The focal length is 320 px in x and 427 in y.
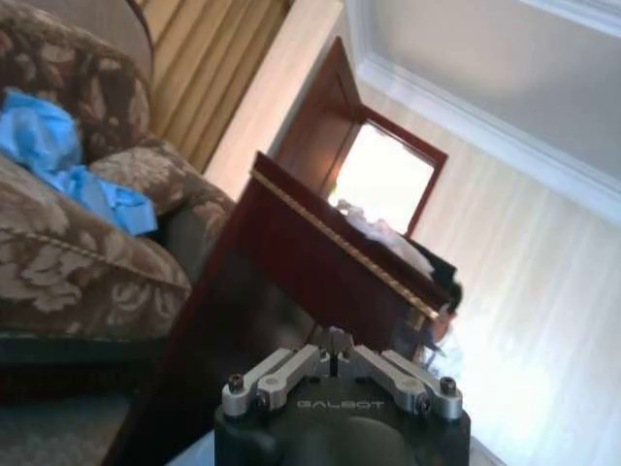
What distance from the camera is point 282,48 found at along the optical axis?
278.8 cm

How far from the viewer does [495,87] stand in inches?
100.29

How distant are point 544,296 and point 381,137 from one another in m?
1.726

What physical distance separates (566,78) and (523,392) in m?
1.695

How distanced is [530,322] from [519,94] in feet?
4.360

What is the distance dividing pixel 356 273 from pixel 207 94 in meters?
2.873

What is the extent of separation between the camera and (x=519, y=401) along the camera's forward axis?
2.341m

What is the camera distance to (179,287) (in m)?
1.128

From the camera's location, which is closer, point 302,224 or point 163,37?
point 302,224

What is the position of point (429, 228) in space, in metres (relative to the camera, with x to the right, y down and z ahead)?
(1.022, -0.046, 2.811)

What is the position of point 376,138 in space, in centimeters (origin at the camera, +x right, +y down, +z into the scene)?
(62.7, -73.2, 317.8)

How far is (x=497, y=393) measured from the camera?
2.390 meters

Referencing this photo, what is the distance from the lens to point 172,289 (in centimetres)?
108.7

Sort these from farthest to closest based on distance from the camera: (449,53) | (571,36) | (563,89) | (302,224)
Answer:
(449,53), (563,89), (571,36), (302,224)

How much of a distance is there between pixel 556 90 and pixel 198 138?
2.994 metres

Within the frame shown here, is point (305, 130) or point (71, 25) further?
point (305, 130)

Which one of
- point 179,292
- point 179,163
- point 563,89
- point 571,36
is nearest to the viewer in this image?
point 179,292

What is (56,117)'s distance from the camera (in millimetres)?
1043

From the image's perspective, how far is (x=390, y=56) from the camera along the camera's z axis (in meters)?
3.119

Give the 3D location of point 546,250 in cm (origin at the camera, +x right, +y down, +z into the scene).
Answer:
(185.4, 9.4, 250.4)

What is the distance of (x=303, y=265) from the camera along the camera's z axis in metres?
0.662

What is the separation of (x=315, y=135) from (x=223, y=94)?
3.470ft

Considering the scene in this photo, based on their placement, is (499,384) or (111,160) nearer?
(111,160)
